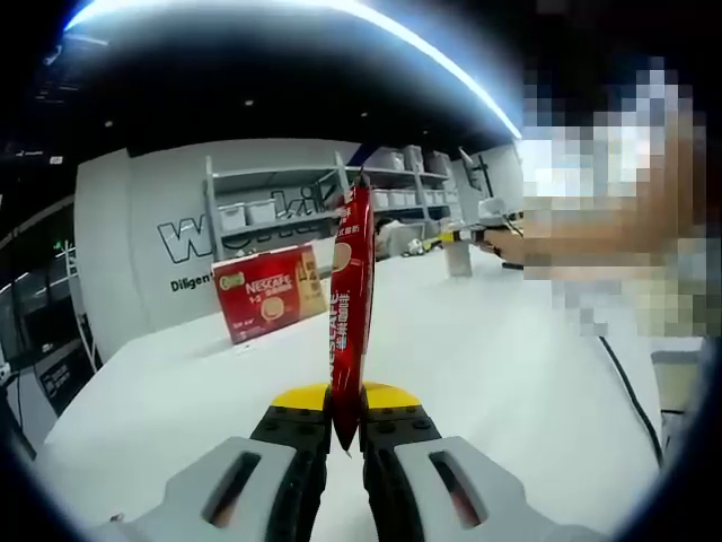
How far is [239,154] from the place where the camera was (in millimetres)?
2443

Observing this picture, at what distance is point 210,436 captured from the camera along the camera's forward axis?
173 millimetres

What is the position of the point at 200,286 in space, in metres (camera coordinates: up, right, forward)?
(-0.148, -1.646, 2.201)

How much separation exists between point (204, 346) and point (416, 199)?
362.9 cm

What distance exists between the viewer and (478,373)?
20.6 centimetres

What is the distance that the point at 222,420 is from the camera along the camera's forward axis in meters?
0.20

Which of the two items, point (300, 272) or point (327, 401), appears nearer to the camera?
point (327, 401)

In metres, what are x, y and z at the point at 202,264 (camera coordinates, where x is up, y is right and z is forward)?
(0.085, -1.624, 2.218)

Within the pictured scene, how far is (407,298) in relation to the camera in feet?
1.79

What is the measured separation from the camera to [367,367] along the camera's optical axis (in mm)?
285

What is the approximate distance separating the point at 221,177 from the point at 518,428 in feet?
7.87

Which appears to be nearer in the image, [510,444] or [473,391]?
[510,444]

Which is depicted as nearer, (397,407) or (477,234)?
(397,407)

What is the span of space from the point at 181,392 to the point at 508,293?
61.0 centimetres

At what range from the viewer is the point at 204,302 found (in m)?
2.23

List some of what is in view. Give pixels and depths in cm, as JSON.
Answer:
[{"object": "white table", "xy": [485, 361], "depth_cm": 22.0}, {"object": "red coffee stick pouch", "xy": [350, 311], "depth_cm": 9.3}]

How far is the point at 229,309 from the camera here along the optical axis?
44.6 cm

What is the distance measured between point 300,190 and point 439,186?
111.61 inches
